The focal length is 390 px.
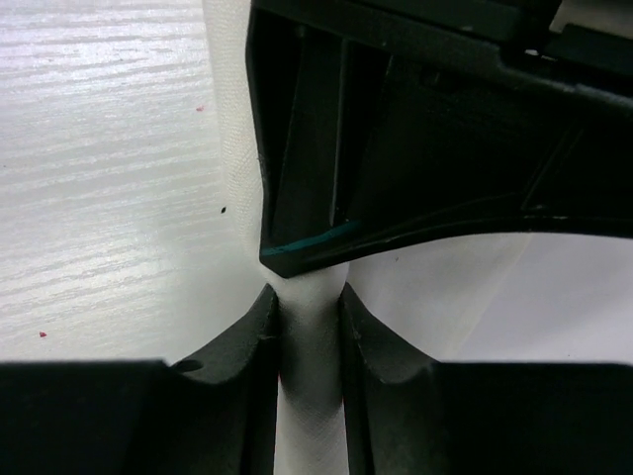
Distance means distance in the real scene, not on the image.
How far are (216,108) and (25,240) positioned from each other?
0.079 metres

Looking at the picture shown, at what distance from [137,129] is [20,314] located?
0.248 feet

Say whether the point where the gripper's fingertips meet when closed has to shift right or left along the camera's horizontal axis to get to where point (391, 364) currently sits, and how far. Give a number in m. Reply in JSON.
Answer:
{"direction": "right", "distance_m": 0.018}

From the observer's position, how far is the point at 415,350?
9.0 cm

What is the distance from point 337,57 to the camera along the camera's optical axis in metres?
0.081

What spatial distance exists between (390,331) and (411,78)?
0.205 feet

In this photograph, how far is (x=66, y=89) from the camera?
0.125 meters

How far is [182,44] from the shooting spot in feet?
0.430

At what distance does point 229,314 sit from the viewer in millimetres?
150

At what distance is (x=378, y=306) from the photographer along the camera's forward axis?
0.165 metres

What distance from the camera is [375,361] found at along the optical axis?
0.081 metres

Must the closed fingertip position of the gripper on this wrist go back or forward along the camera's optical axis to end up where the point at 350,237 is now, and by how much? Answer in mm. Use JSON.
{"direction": "back", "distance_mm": 51}

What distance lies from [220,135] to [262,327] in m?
0.072

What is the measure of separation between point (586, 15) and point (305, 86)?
54 millimetres

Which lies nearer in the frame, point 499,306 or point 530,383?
point 530,383

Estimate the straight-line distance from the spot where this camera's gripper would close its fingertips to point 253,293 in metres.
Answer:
0.022

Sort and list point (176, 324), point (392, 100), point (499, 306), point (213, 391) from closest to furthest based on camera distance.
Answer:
1. point (213, 391)
2. point (392, 100)
3. point (176, 324)
4. point (499, 306)

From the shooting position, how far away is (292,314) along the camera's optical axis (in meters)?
0.132

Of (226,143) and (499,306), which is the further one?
(499,306)

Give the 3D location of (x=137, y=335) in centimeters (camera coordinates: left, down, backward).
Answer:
(6.6, 3.6, -14.3)

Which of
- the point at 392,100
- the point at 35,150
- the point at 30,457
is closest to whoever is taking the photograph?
the point at 30,457

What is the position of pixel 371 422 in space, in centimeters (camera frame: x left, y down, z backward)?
(-1.0, 3.2, -6.6)

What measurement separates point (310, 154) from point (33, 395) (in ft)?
0.250

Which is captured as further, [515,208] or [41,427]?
[515,208]

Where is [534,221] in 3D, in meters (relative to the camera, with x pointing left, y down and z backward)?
(-0.036, -0.003, -0.063)

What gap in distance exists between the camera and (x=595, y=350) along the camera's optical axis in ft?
0.663

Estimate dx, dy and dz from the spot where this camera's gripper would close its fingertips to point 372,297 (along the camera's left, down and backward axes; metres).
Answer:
(-0.026, 0.004, -0.015)
